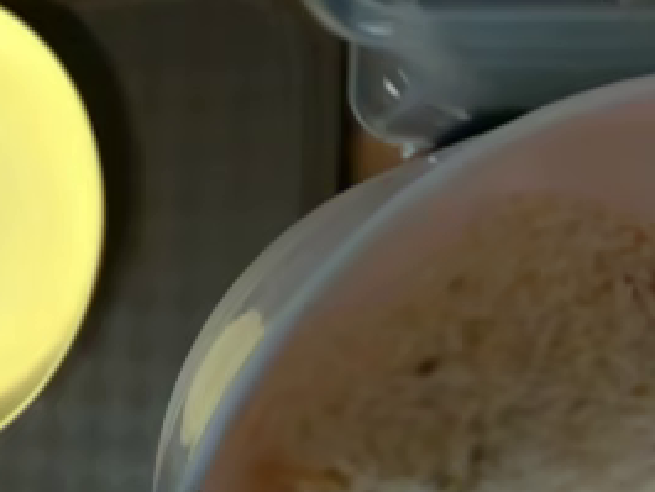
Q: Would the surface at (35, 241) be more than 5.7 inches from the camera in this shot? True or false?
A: True.
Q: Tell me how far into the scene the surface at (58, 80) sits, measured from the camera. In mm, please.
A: 280 millimeters.
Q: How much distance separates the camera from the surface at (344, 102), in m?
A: 0.276 meters.
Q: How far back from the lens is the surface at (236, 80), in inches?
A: 11.2 inches.
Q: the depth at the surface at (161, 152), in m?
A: 0.285 meters.
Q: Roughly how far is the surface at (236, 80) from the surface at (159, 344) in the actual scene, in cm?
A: 9.7 centimeters.
